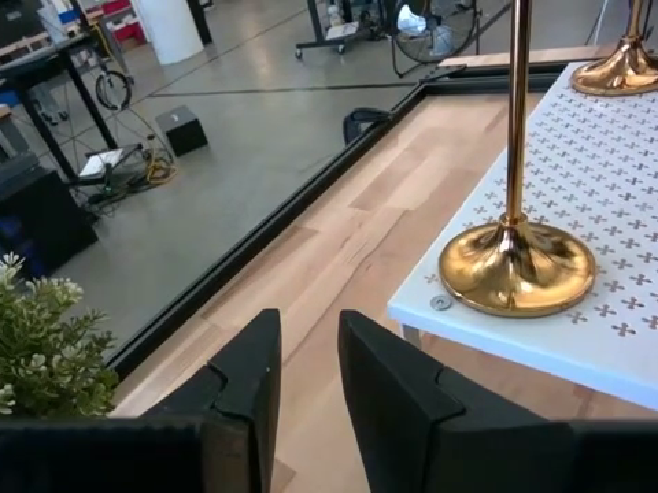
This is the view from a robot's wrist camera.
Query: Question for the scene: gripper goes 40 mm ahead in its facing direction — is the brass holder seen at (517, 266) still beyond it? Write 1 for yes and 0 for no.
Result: 1
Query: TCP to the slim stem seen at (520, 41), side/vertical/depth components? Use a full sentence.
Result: Your fingertips get to the slim stem seen at (520, 41) if you move the hand 81 mm to the right, 72 mm up and 80 mm forward.
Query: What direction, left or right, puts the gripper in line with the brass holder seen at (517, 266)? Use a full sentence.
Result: To bring the tool in line with the brass holder seen at (517, 266), nudge it right.
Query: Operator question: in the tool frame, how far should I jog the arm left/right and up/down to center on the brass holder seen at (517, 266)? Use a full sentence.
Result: To center the brass holder seen at (517, 266) on the tool axis, the gripper moves 102 mm to the right and 20 mm down.
